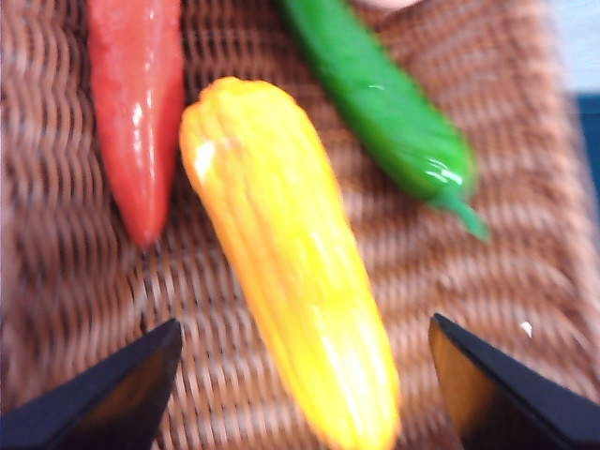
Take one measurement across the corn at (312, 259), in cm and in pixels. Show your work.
Actual size ~ 4.4 cm
Edge pixels: (242, 292), (356, 240)
Size in pixels = sqrt((356 - 242)**2 + (292 - 240)**2) = 125 px
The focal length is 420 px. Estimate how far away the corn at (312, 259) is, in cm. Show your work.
Distance = focal length * actual size / size in pixels = 420 * 4.4 / 125 = 14.8 cm
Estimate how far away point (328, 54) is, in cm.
17.8
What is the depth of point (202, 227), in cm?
17.7
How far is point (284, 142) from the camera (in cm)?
14.0
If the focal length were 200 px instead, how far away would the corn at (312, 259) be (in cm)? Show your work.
Distance = focal length * actual size / size in pixels = 200 * 4.4 / 125 = 7.0 cm
